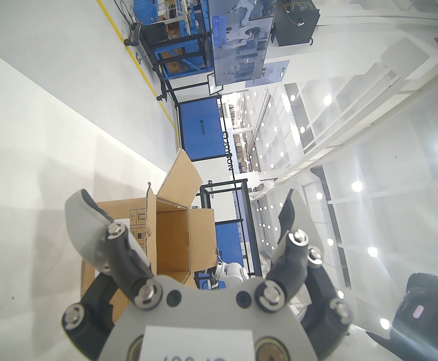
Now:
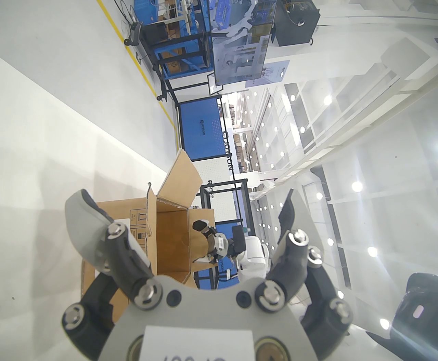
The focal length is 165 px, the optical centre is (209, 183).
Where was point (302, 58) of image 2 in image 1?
[302, 58]
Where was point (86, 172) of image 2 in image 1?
[85, 172]
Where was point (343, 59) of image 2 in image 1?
[343, 59]
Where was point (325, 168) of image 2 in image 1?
[325, 168]
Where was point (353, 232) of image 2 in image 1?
[353, 232]
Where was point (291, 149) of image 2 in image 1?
[290, 149]
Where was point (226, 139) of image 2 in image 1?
[225, 139]
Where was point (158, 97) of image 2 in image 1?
[158, 98]
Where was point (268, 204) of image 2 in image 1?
[268, 204]
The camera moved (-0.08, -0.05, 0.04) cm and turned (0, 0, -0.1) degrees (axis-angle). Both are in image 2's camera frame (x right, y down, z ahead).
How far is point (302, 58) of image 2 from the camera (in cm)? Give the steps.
Same point in image 1: (302, 58)
Lens distortion: too large to triangulate
Depth by eye ≈ 309.5 cm
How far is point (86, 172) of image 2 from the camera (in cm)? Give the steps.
Same point in image 1: (85, 172)
Lens distortion: small
Without the rotation = (85, 172) rotated by (0, 0, 0.1) degrees = (85, 172)
Disparity in x = 85 − 86 = -1 px, too small to triangulate
Depth by eye ≈ 36.4 cm
